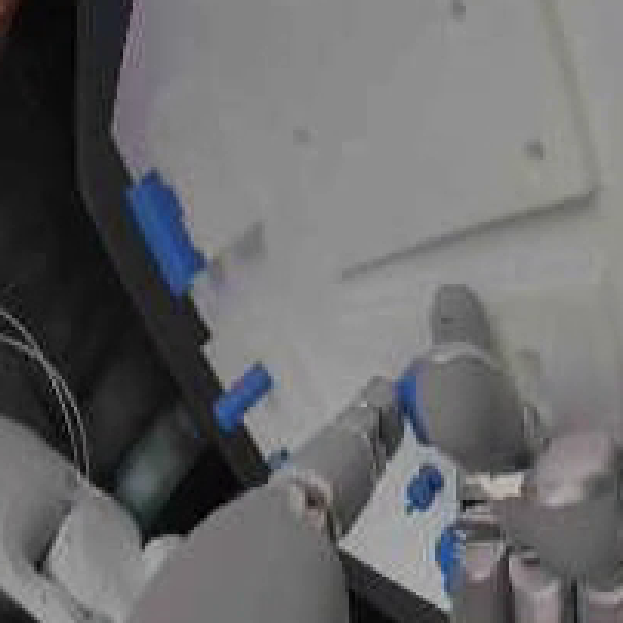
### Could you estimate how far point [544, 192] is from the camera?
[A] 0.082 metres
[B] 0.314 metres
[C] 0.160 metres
A

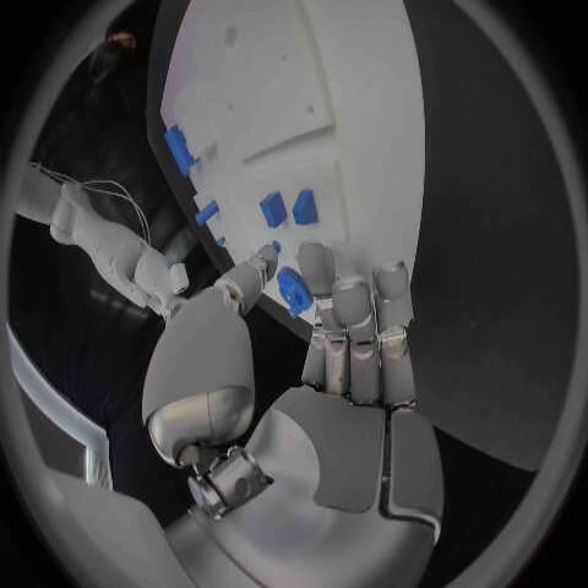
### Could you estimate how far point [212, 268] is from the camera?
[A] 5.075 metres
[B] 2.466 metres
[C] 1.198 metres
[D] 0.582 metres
C

